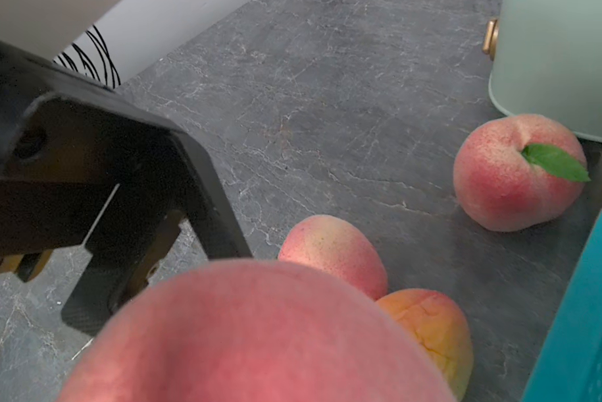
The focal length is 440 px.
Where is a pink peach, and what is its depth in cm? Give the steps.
Location: (327, 243)
Edge pixels: (290, 231), (385, 271)
Size in the image = sqrt((385 - 290)**2 + (271 - 231)**2) = 103 px
True size ~ 6.7 cm
Depth = focal length * true size / size in the image = 440 * 6.7 / 103 = 28.6 cm
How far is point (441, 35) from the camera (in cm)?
48.7
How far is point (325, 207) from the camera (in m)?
0.388
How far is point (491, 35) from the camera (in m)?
0.385
